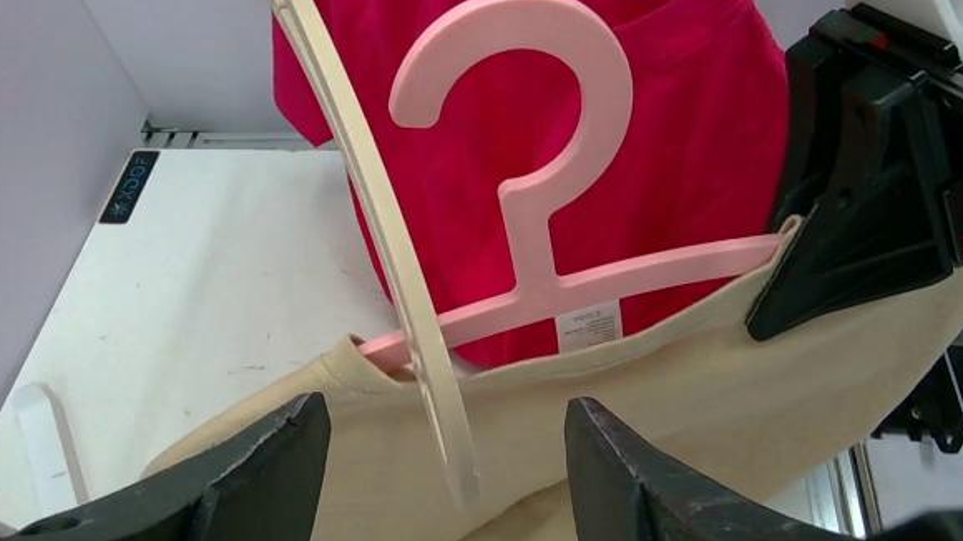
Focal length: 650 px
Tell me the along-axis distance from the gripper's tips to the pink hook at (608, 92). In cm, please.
10.9 cm
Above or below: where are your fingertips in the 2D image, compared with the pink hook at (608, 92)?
Below
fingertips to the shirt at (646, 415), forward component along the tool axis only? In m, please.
0.098 m
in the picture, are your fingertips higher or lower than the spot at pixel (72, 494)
Higher
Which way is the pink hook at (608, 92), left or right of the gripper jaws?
Right
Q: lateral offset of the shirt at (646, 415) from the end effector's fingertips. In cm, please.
Right: 9.6 cm
